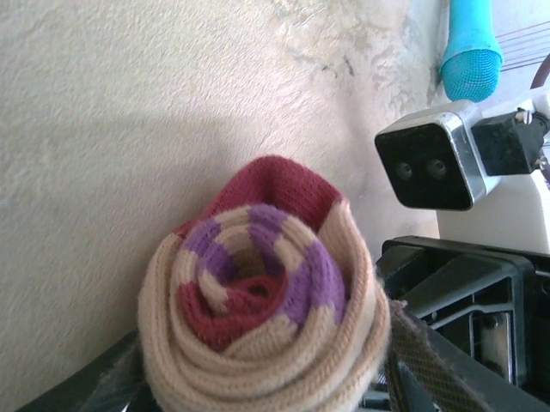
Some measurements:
Of the spot at (x=244, y=208) and the spot at (x=313, y=131), the lower depth value goes to the spot at (x=244, y=208).
Of the spot at (x=122, y=178) and the spot at (x=519, y=277), the lower depth value goes to the spot at (x=122, y=178).
The distance from the camera to the beige sock seen at (x=259, y=310) is 7.0 cm.
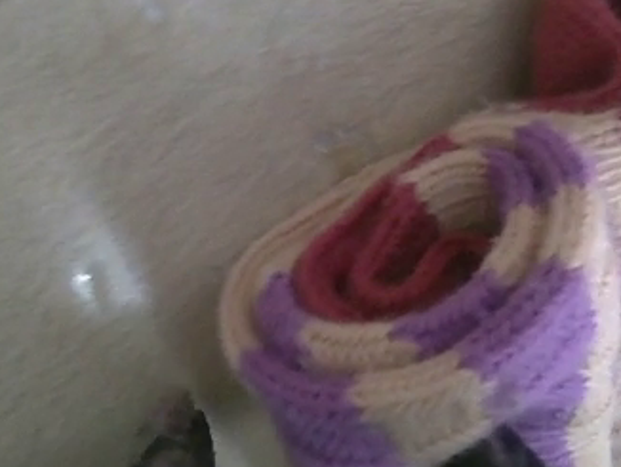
The distance from the camera to the spot at (x=402, y=122) is 9.7 cm.
